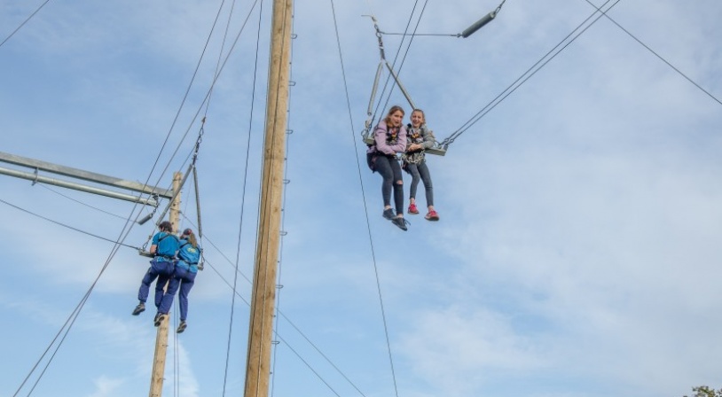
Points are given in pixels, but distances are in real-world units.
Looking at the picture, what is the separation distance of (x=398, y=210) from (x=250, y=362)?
9.90 ft

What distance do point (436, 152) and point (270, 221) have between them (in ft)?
9.34

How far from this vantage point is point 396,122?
452 inches

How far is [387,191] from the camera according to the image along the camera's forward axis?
11203 mm

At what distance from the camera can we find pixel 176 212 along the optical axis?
16219 millimetres

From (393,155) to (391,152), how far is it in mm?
117

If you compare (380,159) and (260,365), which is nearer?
(260,365)

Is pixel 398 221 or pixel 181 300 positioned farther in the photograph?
pixel 181 300

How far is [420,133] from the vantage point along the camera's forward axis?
11789 mm

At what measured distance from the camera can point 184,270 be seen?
13.1m

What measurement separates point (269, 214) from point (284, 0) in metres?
3.34

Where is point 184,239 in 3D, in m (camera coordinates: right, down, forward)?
(-2.70, 0.63, 13.18)

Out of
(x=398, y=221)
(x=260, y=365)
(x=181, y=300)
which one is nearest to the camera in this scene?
(x=260, y=365)

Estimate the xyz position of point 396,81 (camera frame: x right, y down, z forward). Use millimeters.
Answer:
(492, -1637, 12125)

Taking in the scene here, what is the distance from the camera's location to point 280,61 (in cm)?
1099

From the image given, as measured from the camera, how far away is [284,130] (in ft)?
34.6

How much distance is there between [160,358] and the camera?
1546 cm

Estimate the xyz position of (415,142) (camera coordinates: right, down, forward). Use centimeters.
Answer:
(74, -76, 1166)

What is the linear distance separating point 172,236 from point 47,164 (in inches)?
114

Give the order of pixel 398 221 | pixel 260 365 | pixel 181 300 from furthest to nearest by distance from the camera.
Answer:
pixel 181 300, pixel 398 221, pixel 260 365

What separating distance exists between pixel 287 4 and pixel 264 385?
5281mm

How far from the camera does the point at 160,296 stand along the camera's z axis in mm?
13273
